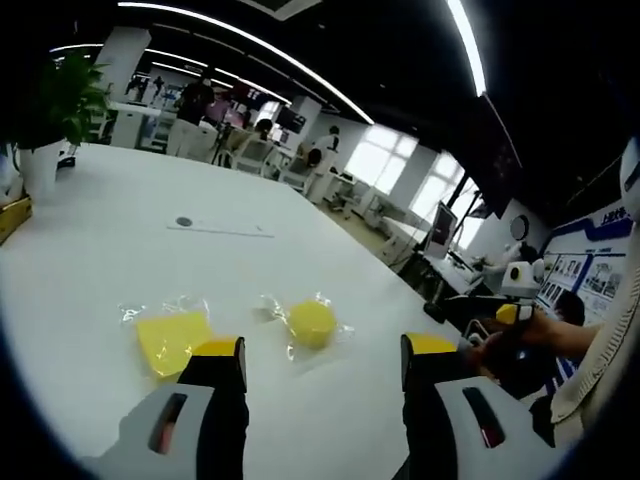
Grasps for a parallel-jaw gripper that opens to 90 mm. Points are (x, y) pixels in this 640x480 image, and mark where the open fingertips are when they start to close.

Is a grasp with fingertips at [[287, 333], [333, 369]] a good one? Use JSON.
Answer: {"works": false, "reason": "finger_hits_object"}

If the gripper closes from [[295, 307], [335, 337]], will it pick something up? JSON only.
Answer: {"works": true}

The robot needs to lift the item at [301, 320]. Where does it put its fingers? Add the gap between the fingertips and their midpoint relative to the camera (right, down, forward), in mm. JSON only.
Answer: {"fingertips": [[286, 312], [330, 343]], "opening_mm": 90, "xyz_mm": [-26, 144, 327]}

